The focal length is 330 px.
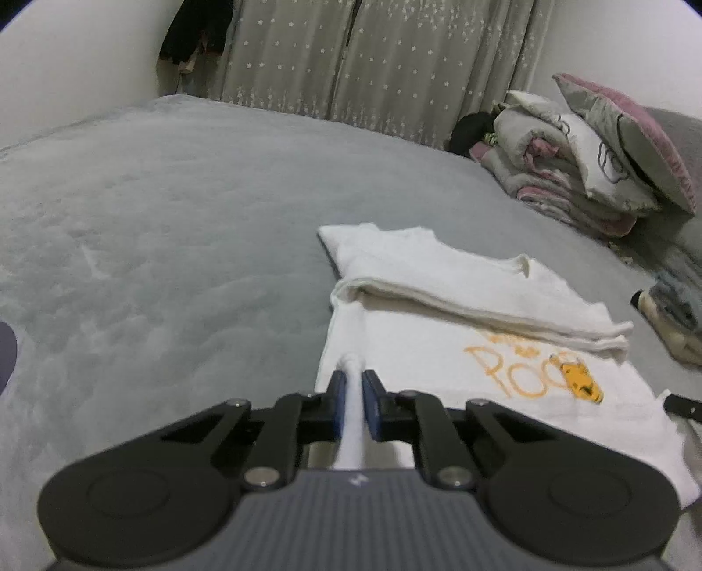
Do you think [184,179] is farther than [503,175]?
No

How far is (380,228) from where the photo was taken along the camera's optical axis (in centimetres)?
38.4

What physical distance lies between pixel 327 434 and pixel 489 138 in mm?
1931

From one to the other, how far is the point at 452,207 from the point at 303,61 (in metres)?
2.09

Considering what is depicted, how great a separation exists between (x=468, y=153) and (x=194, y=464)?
1970 mm

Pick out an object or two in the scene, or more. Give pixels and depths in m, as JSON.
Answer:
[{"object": "grey bed", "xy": [153, 245], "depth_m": 0.242}, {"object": "white T-shirt", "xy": [438, 364], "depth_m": 0.210}]

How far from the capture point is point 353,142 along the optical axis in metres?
0.86

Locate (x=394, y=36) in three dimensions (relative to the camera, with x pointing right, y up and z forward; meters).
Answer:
(0.240, 1.894, 1.705)

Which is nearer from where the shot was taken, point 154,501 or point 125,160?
point 154,501

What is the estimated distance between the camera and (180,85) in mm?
1781

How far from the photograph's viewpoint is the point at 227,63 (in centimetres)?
177.6

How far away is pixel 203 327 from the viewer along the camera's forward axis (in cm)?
19.0

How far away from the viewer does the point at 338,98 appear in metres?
1.99

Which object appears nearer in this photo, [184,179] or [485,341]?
[485,341]

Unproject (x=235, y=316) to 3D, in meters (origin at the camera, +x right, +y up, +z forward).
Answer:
(-0.083, -0.008, 0.206)

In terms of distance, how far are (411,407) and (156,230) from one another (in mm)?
284

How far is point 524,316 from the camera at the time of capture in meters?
0.27

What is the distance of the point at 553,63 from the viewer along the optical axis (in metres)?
1.55
